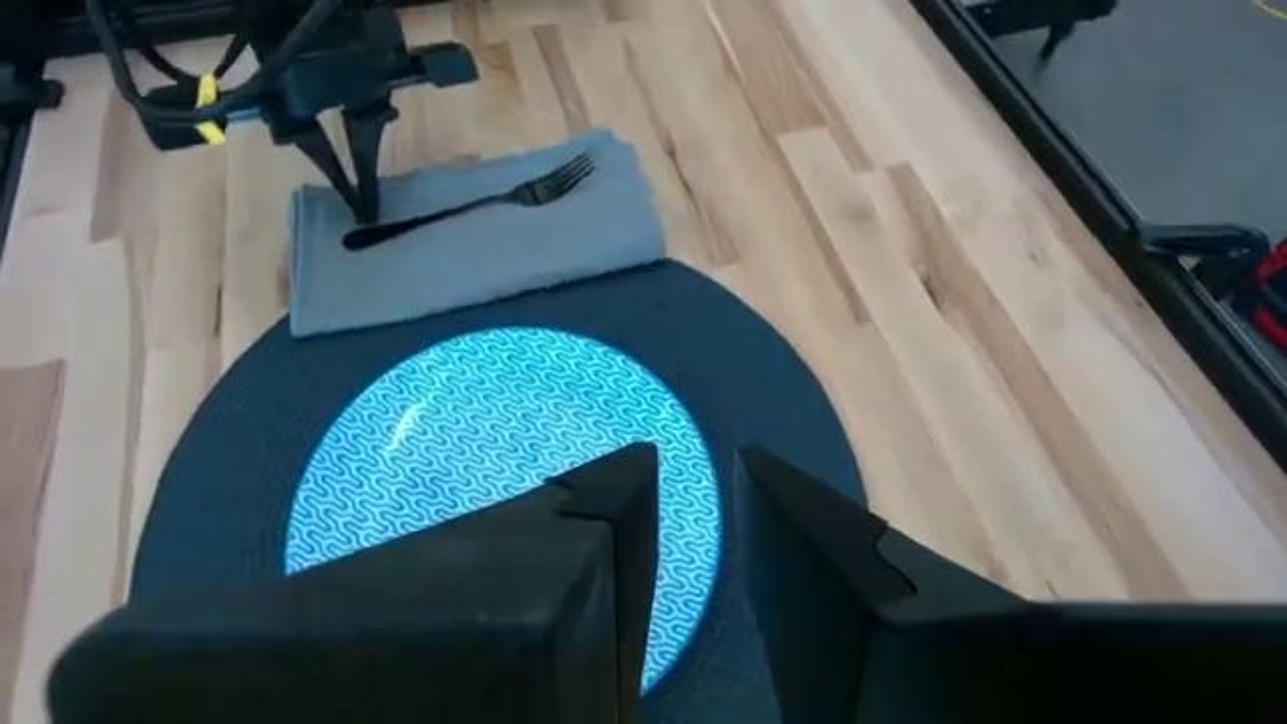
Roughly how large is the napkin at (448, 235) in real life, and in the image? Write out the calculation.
Actual size ≈ 24.1 cm
Endpoints: (291, 264), (651, 198)
Size in pixels = √((651 - 291)² + (264 - 198)²) = 366 px
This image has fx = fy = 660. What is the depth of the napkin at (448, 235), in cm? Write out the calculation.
Depth = focal length × actual size / size in pixels = 660 × 24.1 / 366 = 43.5 cm
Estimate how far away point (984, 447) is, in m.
0.379
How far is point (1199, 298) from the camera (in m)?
0.414
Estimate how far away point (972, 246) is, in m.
0.451
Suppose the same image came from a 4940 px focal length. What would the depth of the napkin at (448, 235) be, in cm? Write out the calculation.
Depth = focal length × actual size / size in pixels = 4940 × 24.1 / 366 = 325.3 cm
